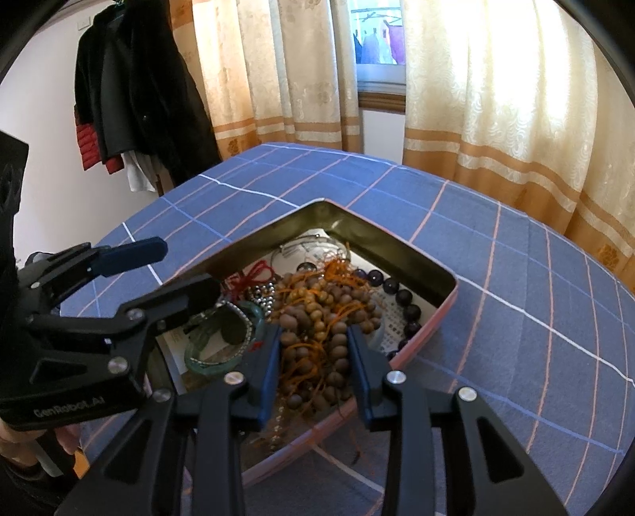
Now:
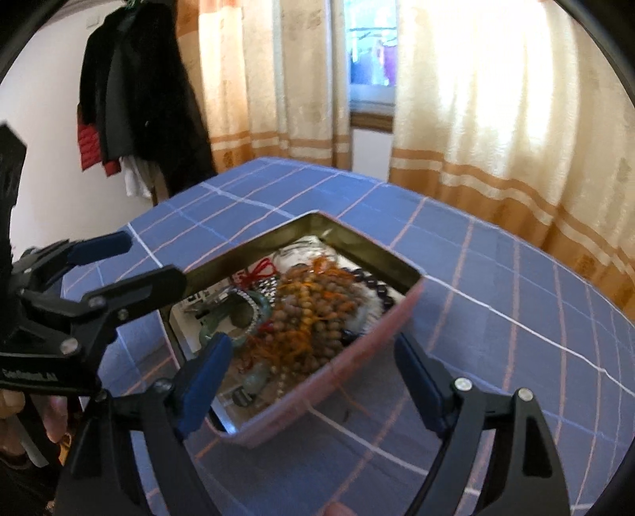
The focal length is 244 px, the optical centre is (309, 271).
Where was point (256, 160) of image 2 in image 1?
[261, 146]
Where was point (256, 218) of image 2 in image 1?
[256, 209]
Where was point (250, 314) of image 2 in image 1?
[243, 331]
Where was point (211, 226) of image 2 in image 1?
[206, 221]
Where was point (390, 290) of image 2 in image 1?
[414, 296]
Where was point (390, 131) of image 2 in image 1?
[402, 111]
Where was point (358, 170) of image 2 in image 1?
[371, 152]
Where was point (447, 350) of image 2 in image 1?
[480, 370]
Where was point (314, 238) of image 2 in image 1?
[322, 232]
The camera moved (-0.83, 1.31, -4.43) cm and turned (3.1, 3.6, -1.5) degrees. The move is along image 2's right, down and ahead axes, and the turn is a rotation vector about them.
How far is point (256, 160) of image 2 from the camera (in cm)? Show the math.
In image 1: (261, 146)
Lens distortion: too large to triangulate
Depth ≈ 56.7 cm
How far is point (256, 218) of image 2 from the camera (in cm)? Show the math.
In image 1: (256, 209)
Lens distortion: small
With the camera's turn undone = (256, 209) rotated by (-3.1, -3.6, 1.5) degrees = (242, 220)
Disparity in x = 242 - 256 = -14 px
Pixels from centre = 242 - 309 = -67 px
Depth = (focal length × move right - pixels from centre × move ahead) / disparity = (244 × (-0.83) - (-67) × (-4.43)) / (-14) = (-202.52 - 296.81) / (-14) = -499.33 / (-14) = 35.7 cm
